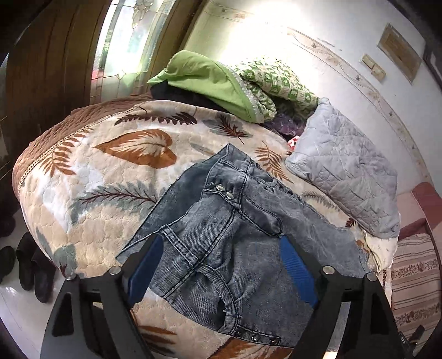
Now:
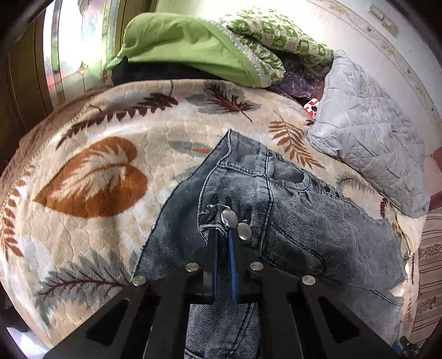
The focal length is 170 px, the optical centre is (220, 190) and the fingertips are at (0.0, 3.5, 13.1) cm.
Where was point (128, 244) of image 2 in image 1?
[161, 183]
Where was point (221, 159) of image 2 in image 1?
[221, 157]
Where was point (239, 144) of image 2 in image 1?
[233, 152]
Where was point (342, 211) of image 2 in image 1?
[299, 205]
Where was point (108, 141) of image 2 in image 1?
[157, 131]
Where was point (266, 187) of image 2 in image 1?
[244, 176]
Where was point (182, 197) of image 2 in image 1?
[196, 169]
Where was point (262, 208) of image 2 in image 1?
[239, 186]
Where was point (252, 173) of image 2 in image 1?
[238, 169]
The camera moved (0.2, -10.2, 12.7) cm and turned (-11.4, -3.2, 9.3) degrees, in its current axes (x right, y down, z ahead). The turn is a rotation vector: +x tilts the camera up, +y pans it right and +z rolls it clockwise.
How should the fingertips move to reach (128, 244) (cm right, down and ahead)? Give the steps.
Same point in image 1: (161, 183)
Lens distortion: too large to triangulate
Depth ≈ 14.0 cm
Right of the camera ≈ -8.8 cm
Down from the camera ≈ 5.2 cm
Offset = (right, down, depth) - fingertips = (-8.8, 5.2, 14.0) - (0.0, 3.5, 13.1) = (-8.8, 1.7, 0.9) cm
Between the fingers? no
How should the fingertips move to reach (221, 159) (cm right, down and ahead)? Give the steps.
Same point in image 1: (221, 157)
Lens distortion: small
Corrected for the turn = (221, 157) rotated by (11.4, 3.2, -9.3) degrees = (222, 120)
Shift in y = 120 - 159 = -39 px
Pixels from centre = 120 - 190 = -70 px
Depth = (focal length * move down - pixels from centre * move ahead) / shift = (170 * (-10.2) - (-70) * 12.7) / (-39) = (-1734 - (-889)) / (-39) = -845 / (-39) = 21.7 cm
Right of the camera = (x - centre x) * depth / focal length = (221 - 220) * 21.7 / 170 = 0.1 cm
Down from the camera = (y - centre y) * depth / focal length = (159 - 190) * 21.7 / 170 = -4.0 cm
Offset = (right, down, depth) - fingertips = (0.1, -4.0, 21.7) - (0.0, 3.5, 13.1) = (0.1, -7.5, 8.6) cm
Between the fingers? no
